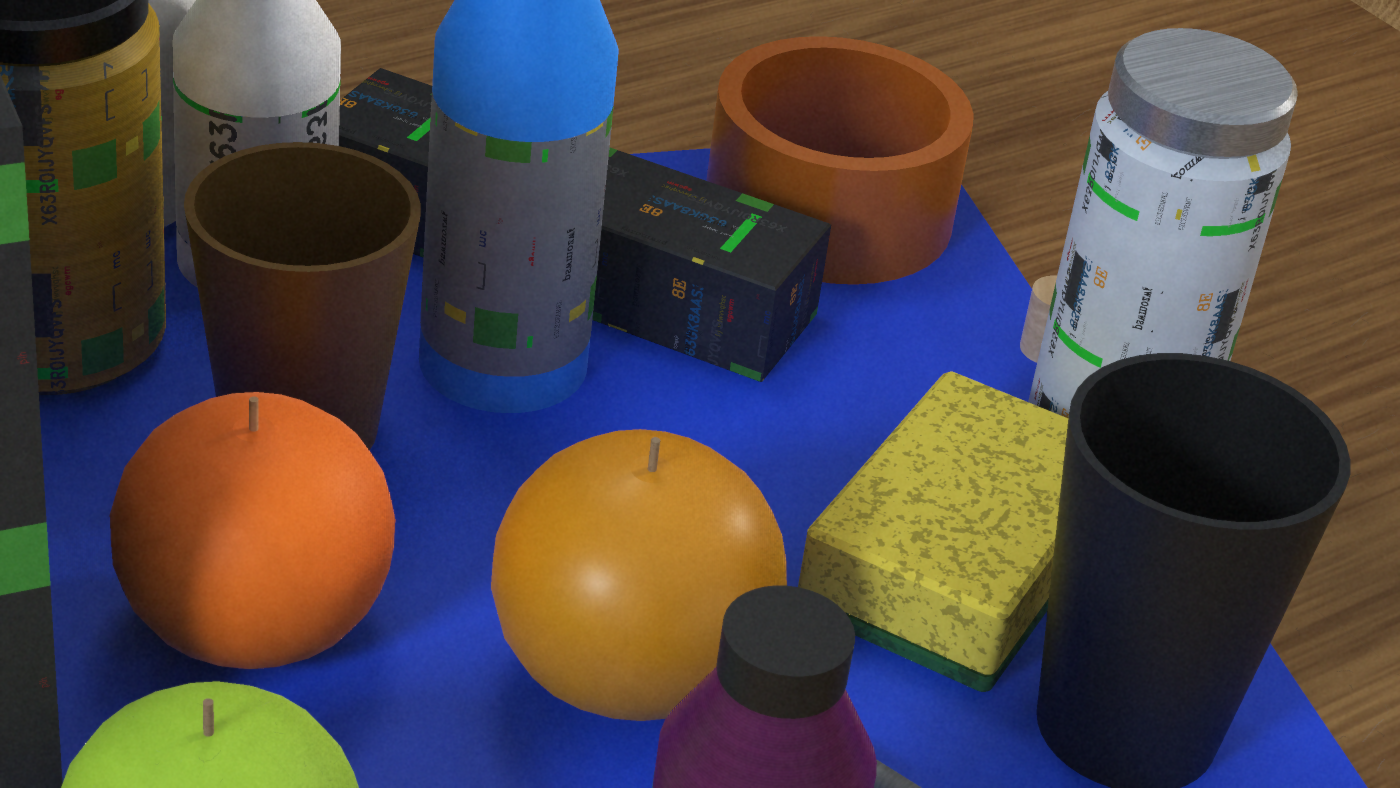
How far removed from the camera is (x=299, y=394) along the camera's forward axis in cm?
77.8

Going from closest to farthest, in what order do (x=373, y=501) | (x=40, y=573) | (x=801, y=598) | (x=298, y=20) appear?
1. (x=801, y=598)
2. (x=40, y=573)
3. (x=373, y=501)
4. (x=298, y=20)

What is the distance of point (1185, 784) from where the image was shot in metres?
0.735

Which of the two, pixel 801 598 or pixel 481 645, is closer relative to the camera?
pixel 801 598

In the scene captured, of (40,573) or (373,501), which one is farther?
(373,501)

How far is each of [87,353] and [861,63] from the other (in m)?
0.314

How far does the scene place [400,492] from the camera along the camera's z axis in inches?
31.57

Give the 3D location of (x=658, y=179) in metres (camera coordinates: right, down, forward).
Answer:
(-0.014, -0.074, 0.888)

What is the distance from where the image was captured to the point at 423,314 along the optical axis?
33.04 inches

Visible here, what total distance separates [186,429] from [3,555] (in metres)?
0.097

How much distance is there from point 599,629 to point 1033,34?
1.576 ft

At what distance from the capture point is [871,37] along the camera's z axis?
106.6 cm

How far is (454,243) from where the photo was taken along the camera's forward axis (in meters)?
0.806

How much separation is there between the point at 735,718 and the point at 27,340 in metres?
0.181

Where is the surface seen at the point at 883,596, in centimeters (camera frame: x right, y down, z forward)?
(5.4, 5.9, 75.6)

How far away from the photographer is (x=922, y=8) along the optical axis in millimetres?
1091

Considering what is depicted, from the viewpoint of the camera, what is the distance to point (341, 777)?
627mm

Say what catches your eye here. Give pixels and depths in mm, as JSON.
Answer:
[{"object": "sponge", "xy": [947, 532], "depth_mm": 764}]
